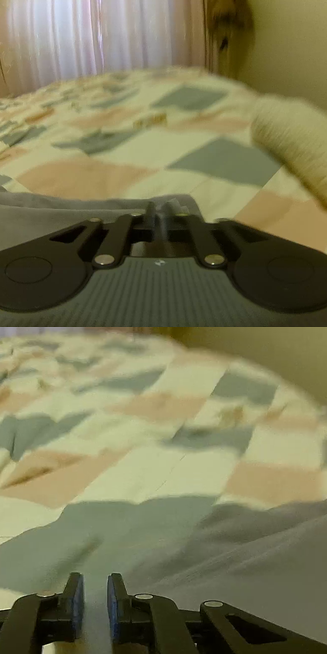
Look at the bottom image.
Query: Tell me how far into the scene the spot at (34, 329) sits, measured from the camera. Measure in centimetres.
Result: 155.6 centimetres
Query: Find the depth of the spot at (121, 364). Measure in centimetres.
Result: 73.6 centimetres
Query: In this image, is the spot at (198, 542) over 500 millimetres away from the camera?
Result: nope
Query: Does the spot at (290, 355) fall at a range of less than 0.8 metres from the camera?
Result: nope
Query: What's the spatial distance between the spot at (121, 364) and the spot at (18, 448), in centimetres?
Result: 46.1 centimetres
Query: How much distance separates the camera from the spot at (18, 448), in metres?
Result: 0.362 metres
